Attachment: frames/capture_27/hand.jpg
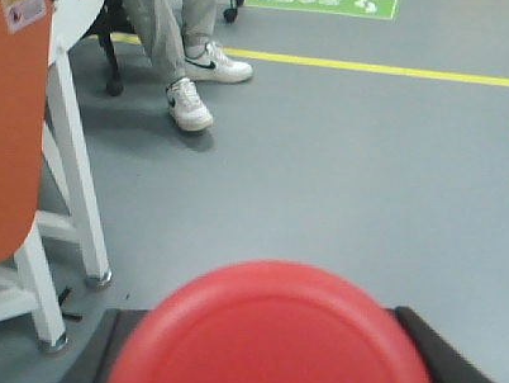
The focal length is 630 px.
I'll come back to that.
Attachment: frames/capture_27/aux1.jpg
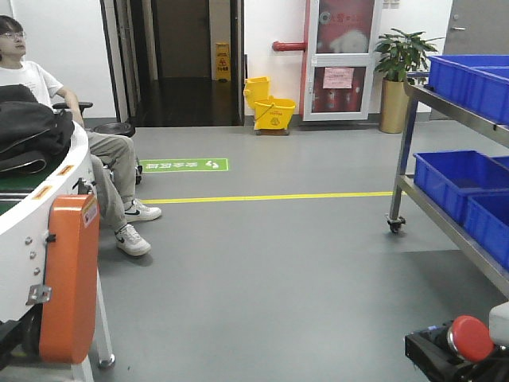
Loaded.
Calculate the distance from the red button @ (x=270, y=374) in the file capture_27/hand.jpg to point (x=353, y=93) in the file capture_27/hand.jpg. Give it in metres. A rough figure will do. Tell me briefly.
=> It comes to 2.3m.
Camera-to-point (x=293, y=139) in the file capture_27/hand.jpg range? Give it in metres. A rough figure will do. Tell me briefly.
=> Point (x=293, y=139) in the file capture_27/hand.jpg sits about 2.1m away.
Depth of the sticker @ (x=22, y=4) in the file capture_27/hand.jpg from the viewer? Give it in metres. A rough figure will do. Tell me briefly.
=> The camera is 0.9m from the sticker @ (x=22, y=4) in the file capture_27/hand.jpg.
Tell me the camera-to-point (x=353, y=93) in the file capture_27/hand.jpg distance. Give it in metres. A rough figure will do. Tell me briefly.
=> Close to 2.3m.
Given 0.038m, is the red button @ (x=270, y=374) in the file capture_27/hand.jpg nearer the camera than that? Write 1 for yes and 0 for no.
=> 0
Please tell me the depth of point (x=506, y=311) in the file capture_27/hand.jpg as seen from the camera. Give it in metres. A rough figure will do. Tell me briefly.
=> It's roughly 1.5m from the lens.
